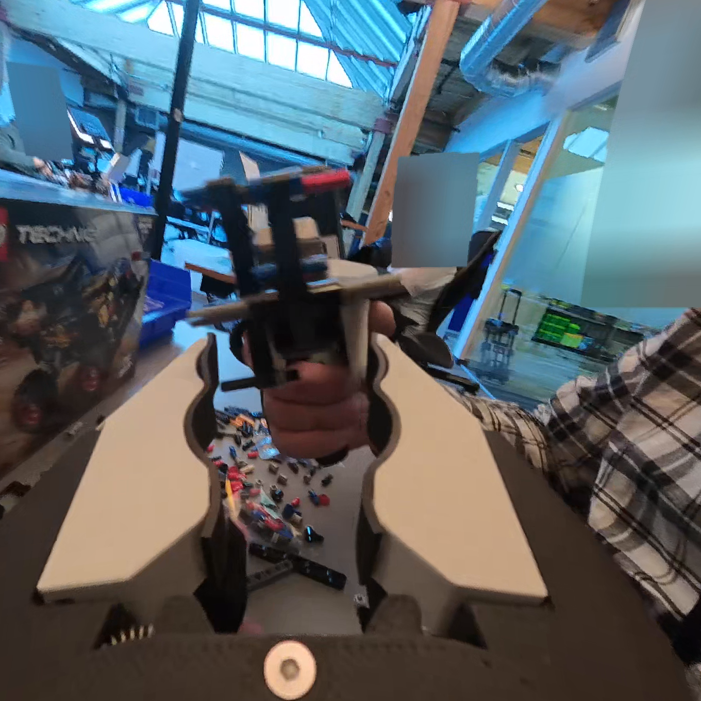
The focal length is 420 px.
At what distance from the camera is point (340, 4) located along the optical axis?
4919mm

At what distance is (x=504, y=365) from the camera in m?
4.418

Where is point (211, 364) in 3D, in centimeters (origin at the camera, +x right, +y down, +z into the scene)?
(-4.3, 0.5, 11.8)

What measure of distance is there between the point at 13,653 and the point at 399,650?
0.050 meters

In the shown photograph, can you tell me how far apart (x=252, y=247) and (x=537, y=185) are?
4533mm

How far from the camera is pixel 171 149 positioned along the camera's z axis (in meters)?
1.440

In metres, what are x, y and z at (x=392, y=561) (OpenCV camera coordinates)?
(0.006, 0.035, 0.067)

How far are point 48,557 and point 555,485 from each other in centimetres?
42.8

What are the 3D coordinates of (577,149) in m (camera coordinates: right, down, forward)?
(1.791, -1.621, 3.887)

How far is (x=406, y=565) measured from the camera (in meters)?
0.066

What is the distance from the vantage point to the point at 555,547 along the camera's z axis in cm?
7.0

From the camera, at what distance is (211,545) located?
66 mm

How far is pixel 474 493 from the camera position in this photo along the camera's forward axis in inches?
3.11

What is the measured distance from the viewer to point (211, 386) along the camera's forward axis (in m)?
0.118

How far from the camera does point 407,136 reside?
3937 mm
